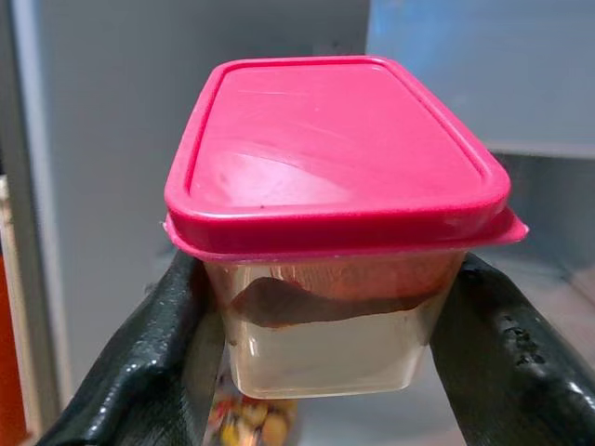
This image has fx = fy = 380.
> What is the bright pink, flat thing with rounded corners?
It is the plastic lid of a container.
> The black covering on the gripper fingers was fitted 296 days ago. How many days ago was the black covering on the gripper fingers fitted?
296 days ago
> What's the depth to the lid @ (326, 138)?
The lid @ (326, 138) lies at roughly 8.3 cm from the camera.
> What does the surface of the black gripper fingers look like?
The black surface looks shiny and wrinkled.
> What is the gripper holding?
A clear container with a pink lid
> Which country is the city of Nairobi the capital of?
Nairobi is the capital of Kenya.
